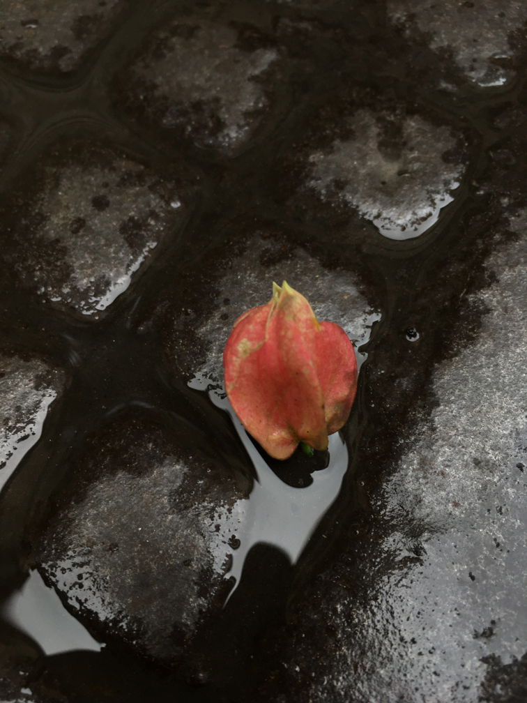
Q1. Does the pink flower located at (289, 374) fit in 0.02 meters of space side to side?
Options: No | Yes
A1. No

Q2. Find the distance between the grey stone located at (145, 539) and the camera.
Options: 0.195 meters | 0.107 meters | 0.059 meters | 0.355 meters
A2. 0.355 meters

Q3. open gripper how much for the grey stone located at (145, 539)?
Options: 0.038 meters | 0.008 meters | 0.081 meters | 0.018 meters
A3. 0.081 meters

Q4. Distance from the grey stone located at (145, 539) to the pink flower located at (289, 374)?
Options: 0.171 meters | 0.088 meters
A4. 0.088 meters

